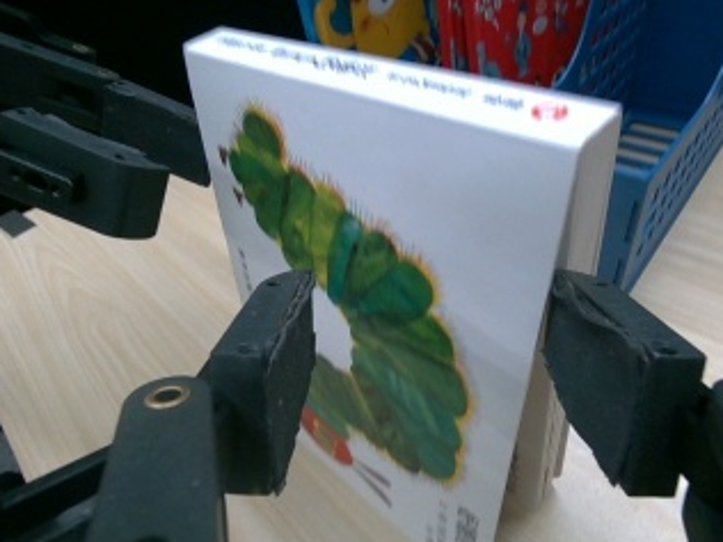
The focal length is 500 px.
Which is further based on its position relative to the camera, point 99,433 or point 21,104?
point 99,433

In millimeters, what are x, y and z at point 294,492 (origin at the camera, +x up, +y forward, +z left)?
(-102, 229, 31)

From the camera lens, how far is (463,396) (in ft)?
0.470

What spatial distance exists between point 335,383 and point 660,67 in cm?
40.2

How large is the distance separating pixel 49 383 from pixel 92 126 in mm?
193

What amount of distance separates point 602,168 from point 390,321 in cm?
7.3

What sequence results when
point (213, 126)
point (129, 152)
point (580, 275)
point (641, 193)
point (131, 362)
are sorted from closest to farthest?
1. point (580, 275)
2. point (129, 152)
3. point (213, 126)
4. point (641, 193)
5. point (131, 362)

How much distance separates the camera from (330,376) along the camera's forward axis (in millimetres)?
192

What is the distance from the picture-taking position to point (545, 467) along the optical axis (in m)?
0.177

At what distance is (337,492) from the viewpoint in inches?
8.87

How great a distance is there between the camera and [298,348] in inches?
3.23

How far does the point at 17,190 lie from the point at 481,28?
0.907 ft

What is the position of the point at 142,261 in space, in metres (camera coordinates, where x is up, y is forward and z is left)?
(0.007, 0.382, 0.164)

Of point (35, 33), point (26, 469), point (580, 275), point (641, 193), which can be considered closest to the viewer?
point (580, 275)

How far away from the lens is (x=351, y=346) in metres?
0.171

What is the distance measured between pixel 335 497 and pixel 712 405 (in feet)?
0.629

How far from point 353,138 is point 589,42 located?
10.49 inches

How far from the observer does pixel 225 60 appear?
0.145m

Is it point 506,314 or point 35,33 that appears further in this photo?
point 35,33

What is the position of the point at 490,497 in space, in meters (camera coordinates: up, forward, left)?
(-0.073, 0.157, -0.042)

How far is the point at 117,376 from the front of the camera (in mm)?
300

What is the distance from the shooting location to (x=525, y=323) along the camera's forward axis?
0.098 meters

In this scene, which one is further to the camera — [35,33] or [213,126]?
[35,33]
